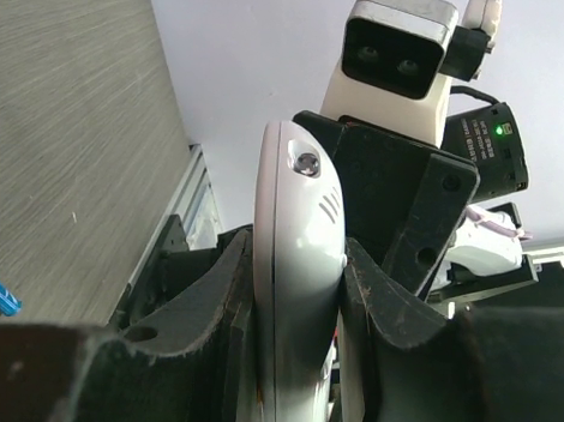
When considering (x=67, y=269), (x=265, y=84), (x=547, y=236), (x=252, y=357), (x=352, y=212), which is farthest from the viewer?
(x=547, y=236)

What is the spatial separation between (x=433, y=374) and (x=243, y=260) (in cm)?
7.6

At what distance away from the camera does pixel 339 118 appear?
0.219 m

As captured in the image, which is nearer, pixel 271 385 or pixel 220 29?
pixel 271 385

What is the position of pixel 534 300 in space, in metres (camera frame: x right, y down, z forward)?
(0.534, 0.189, 0.971)

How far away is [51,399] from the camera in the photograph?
0.032 metres

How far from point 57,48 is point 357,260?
35.7cm

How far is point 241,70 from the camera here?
2.306ft

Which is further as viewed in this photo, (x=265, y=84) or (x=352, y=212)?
(x=265, y=84)

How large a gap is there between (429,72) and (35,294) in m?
0.279

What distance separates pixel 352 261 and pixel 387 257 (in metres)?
0.087

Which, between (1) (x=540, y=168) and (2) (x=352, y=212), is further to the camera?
(1) (x=540, y=168)

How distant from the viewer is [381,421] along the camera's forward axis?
0.062 m

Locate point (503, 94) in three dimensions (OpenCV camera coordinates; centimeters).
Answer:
(35.3, -18.6, 72.0)

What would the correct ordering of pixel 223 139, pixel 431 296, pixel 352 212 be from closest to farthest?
1. pixel 352 212
2. pixel 431 296
3. pixel 223 139

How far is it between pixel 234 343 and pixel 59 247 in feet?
1.025

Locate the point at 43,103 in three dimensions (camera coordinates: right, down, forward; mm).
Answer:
(-175, -79, 351)

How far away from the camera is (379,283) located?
9.8cm

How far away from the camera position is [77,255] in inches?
14.72

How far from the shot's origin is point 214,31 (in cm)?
67.3

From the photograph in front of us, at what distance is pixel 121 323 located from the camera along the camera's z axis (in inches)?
16.98

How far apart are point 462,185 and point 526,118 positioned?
0.651m

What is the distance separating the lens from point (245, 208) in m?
0.831
